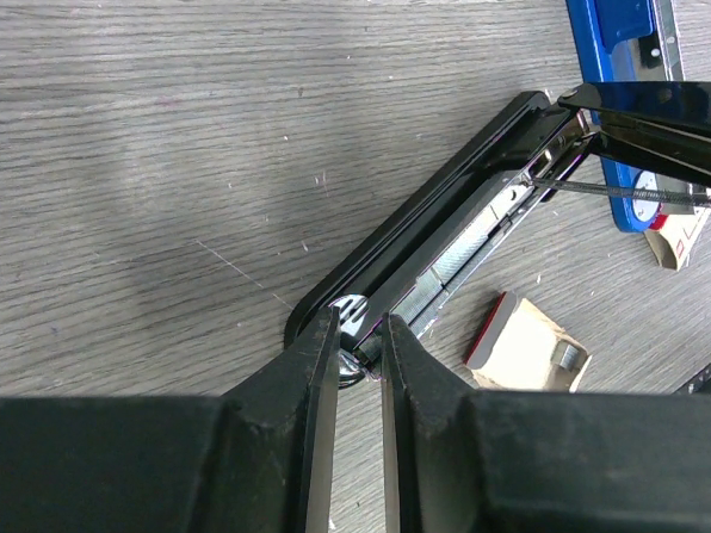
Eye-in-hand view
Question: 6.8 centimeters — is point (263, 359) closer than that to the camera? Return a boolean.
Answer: false

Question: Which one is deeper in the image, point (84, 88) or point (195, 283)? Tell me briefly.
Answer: Point (195, 283) is farther.

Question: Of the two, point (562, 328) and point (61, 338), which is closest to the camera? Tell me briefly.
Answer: It looks like point (61, 338) is nearer.

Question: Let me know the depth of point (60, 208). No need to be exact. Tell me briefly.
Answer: Maybe 12 centimeters.

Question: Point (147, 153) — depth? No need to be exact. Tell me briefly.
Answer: The depth is 13 centimeters.

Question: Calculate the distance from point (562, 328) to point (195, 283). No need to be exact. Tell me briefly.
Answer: Roughly 18 centimeters.

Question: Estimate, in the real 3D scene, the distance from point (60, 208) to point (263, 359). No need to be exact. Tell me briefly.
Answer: I'd say 7 centimeters.

